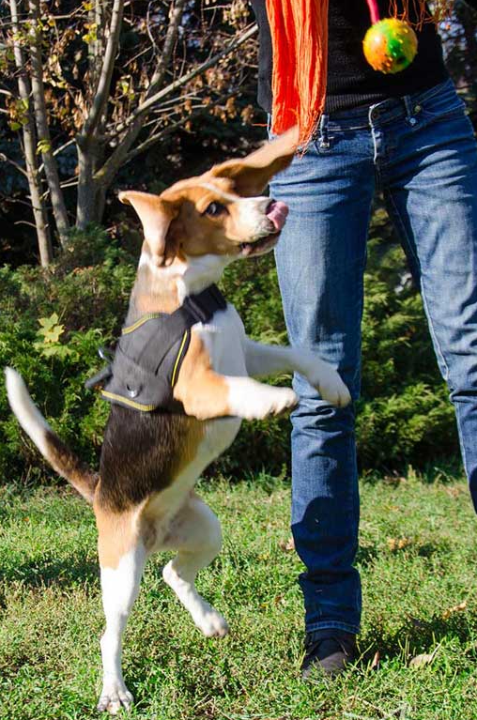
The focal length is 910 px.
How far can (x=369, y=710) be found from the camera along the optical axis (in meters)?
2.75

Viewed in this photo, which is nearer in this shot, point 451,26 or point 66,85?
point 66,85

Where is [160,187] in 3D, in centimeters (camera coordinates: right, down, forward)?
(-74, -163, 857)

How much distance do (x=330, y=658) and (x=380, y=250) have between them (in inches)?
240

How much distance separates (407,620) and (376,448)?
3.13 m

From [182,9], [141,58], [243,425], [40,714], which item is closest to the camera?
[40,714]

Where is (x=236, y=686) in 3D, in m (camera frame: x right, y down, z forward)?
(-0.01, 1.09, 2.99)

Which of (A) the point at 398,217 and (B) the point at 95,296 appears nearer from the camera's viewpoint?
(A) the point at 398,217

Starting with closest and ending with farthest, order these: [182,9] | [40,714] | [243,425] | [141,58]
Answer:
[40,714] → [243,425] → [182,9] → [141,58]

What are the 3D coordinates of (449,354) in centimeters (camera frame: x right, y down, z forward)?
(75, -2, 322)

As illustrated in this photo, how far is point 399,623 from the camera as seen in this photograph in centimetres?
342

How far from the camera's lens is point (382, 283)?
7065 millimetres

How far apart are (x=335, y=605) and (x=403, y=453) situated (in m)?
3.78

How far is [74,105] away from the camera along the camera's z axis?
27.1 ft

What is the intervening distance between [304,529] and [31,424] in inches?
40.2

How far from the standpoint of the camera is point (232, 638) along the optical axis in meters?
3.34

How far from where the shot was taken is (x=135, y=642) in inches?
132

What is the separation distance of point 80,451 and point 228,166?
12.0ft

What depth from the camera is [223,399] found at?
251 centimetres

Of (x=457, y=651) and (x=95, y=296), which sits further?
(x=95, y=296)

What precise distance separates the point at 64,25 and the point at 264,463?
5.01 m

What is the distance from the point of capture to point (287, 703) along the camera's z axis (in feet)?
9.32

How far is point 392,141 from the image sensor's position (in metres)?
3.08
